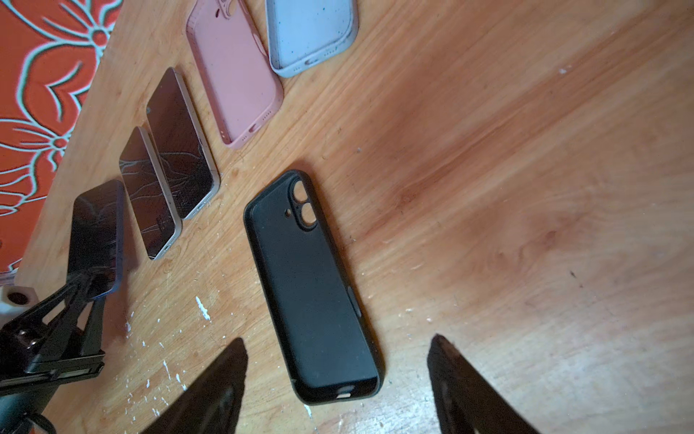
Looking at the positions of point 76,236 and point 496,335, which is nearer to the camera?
point 496,335

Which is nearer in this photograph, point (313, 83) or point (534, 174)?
point (534, 174)

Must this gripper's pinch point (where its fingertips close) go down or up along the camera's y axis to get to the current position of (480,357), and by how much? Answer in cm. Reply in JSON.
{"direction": "down", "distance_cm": 2.3}

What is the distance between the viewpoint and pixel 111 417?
1.157ft

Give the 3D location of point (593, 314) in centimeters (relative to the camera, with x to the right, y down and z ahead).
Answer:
(11.3, 4.3, 10.8)

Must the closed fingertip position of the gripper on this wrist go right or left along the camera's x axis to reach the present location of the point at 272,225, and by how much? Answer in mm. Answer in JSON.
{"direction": "left", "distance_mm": 54}

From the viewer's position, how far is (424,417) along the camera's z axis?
143 millimetres

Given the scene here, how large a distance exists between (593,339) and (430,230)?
8.1 centimetres

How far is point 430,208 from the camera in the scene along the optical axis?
0.466 feet

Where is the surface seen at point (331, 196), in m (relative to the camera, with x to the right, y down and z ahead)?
(-0.005, -0.009, 0.175)

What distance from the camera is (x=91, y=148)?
0.399 m

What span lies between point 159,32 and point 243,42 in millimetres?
168

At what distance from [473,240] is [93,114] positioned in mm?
564

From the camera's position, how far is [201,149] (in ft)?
0.776

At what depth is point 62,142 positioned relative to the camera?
0.480 metres

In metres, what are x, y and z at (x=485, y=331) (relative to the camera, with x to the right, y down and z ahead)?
(0.077, 0.060, 0.128)

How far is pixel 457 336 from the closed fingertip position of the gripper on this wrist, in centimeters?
8.0

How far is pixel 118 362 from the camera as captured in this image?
34.3cm

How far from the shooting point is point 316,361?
179 millimetres

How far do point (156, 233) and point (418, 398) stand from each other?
0.990 ft

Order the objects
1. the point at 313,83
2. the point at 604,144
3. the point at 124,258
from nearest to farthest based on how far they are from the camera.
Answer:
the point at 604,144
the point at 313,83
the point at 124,258

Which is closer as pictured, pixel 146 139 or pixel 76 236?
pixel 146 139

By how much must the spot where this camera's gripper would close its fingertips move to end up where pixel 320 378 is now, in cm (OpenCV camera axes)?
(-1.2, 6.5, 8.3)

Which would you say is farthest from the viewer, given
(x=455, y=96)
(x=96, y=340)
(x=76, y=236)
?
(x=76, y=236)

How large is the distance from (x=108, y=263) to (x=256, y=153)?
0.272 meters

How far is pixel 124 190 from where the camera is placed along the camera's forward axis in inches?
13.38

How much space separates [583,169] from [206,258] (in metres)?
0.286
